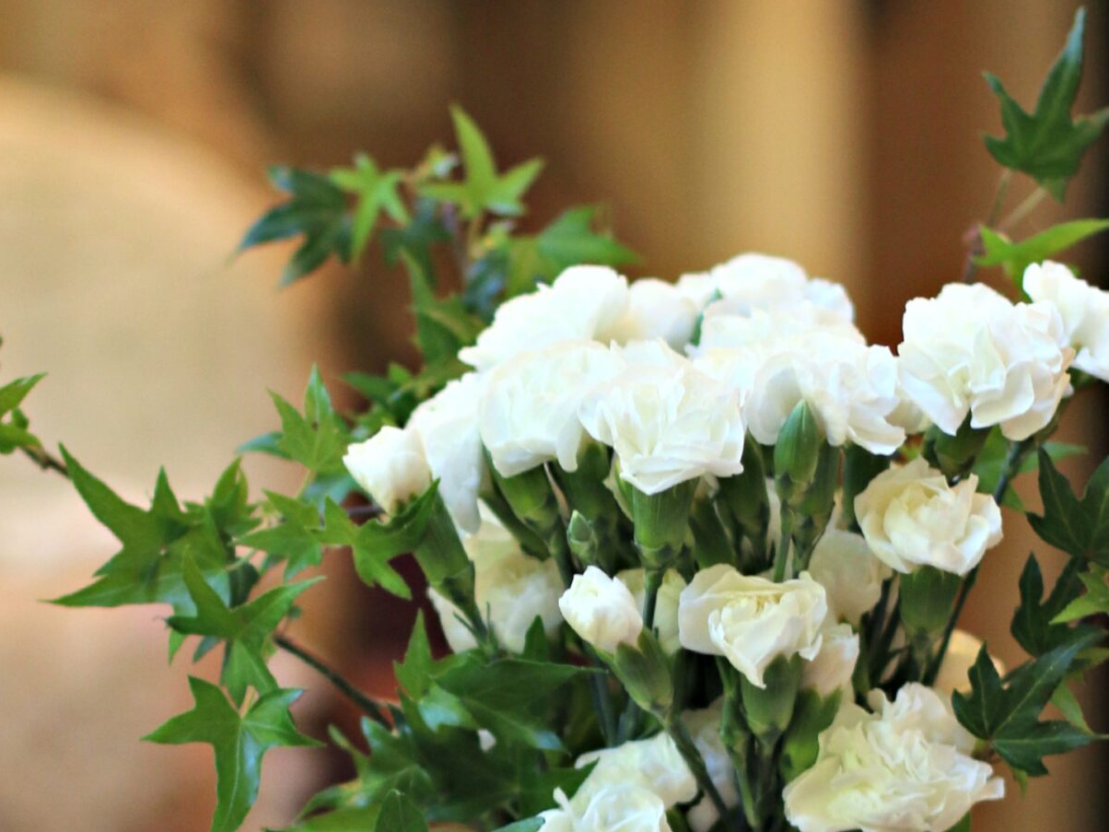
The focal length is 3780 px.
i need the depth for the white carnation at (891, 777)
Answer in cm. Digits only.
83.2

